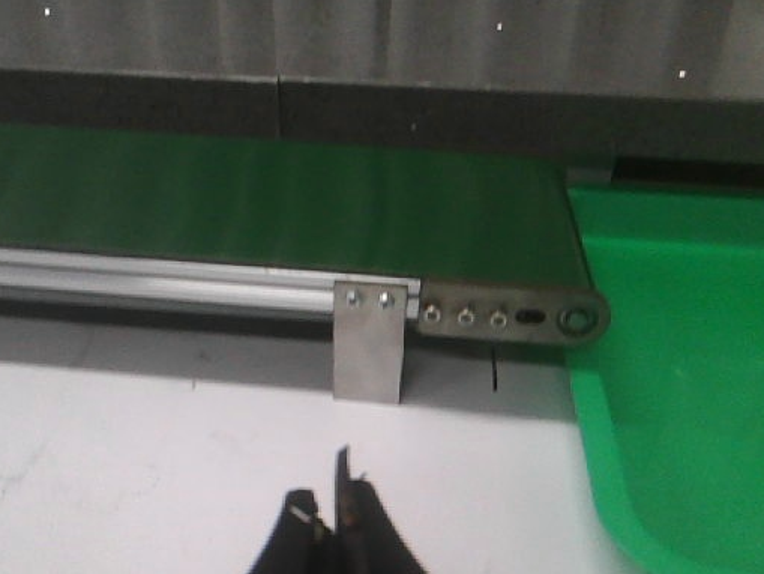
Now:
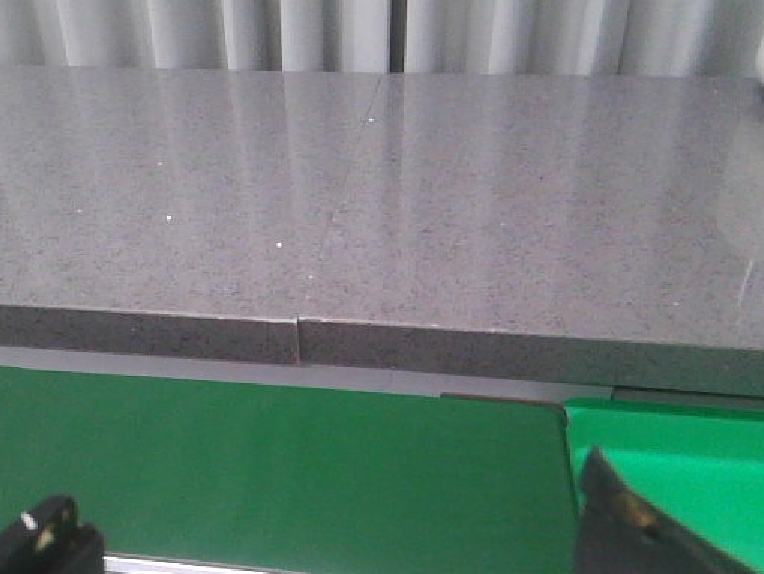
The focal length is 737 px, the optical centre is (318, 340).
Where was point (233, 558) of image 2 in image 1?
[200, 254]
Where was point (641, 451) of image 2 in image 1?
[642, 235]
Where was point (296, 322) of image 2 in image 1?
[276, 82]
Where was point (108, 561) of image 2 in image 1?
[61, 256]
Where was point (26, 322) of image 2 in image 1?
out of view
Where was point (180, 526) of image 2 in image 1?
[143, 232]
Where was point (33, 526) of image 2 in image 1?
on the gripper
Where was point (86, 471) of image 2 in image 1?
[40, 193]
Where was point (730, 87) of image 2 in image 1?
out of view
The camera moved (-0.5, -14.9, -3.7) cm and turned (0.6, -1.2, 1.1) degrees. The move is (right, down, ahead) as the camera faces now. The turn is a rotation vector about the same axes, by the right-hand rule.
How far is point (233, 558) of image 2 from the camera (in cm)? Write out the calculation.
In image 1: (200, 254)
Lens distortion: small
Corrected for the turn = (200, 254) rotated by (-0.6, 1.2, -1.1) degrees = (214, 264)
Shift in y = 264 - 558 = -294 px
Pixels from centre = 264 - 340 = -76 px
Depth = (focal length × move down - pixels from centre × move ahead) / shift = (737 × (-14.9) - (-76) × (-3.7)) / (-294) = (-10981.3 - 281.2) / (-294) = -11262.5 / (-294) = 38.3 cm
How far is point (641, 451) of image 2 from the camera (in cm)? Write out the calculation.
In image 1: (642, 235)
Lens distortion: small
Corrected for the turn = (642, 235) rotated by (-0.6, 1.2, -1.1) degrees = (658, 236)
Shift in y = 236 - 451 = -215 px
Pixels from centre = 236 - 340 = -104 px
Depth = (focal length × move down - pixels from centre × move ahead) / shift = (737 × (-14.9) - (-104) × (-3.7)) / (-215) = (-10981.3 - 384.8) / (-215) = -11366.1 / (-215) = 52.9 cm
